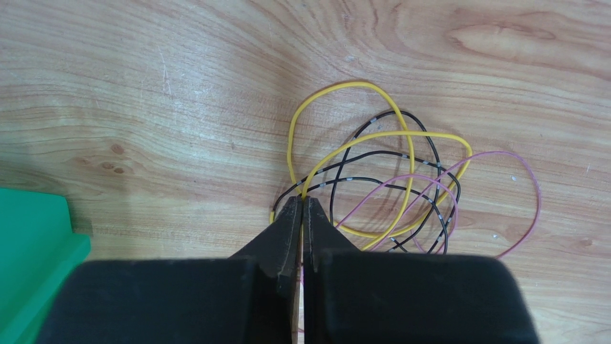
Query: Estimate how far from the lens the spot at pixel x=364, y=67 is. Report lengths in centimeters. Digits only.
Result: 13.3
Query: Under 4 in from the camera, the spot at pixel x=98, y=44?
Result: No
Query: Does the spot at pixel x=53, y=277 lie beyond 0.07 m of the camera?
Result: Yes
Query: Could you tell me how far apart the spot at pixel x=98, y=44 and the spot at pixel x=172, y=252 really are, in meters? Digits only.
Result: 0.109
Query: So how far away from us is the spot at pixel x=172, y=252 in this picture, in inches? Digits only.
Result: 6.7
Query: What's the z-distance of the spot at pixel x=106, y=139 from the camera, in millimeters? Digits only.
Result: 139
